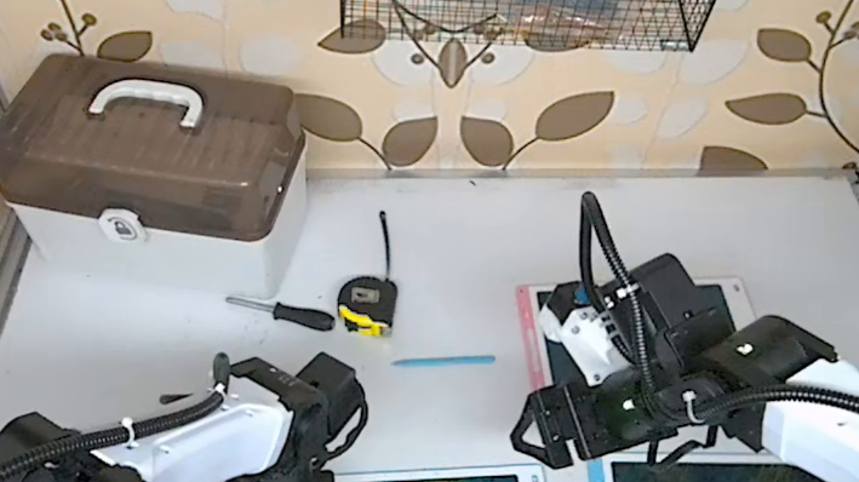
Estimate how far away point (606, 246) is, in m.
0.65
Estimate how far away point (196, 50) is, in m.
1.10
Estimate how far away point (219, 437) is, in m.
0.59
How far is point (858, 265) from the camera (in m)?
1.15
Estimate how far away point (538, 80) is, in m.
1.14
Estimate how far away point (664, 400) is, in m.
0.66
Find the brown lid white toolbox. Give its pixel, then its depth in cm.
(190, 178), 94.5 cm
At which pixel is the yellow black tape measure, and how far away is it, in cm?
(367, 307), 106.7 cm
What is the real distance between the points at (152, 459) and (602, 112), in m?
0.85
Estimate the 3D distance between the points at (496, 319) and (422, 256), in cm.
13.3
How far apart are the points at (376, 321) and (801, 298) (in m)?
0.53
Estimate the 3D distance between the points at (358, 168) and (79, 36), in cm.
40.3
